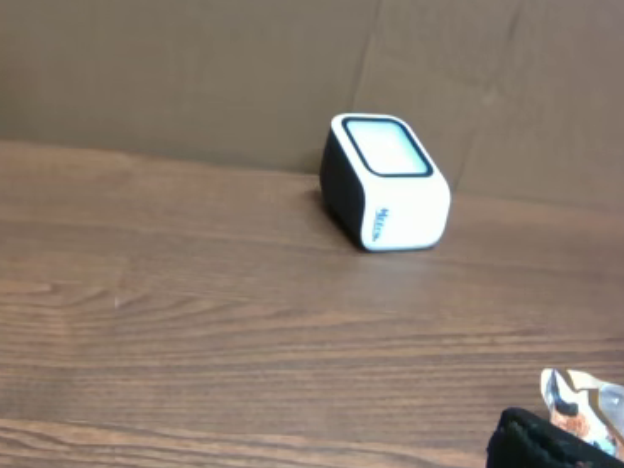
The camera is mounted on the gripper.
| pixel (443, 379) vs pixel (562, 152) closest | pixel (443, 379) |
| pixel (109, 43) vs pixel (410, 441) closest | pixel (410, 441) |
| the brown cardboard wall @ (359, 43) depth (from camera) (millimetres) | 579 |
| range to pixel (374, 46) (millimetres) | 582 |
